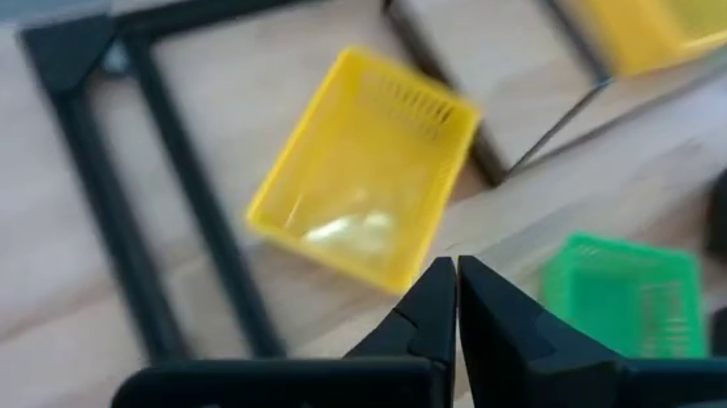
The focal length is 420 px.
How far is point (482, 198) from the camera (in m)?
0.365
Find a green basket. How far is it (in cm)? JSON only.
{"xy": [622, 284], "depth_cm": 36.9}
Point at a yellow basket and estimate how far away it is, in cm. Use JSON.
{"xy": [349, 202], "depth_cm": 33.4}
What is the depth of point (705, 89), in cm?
47.0
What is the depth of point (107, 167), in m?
0.286
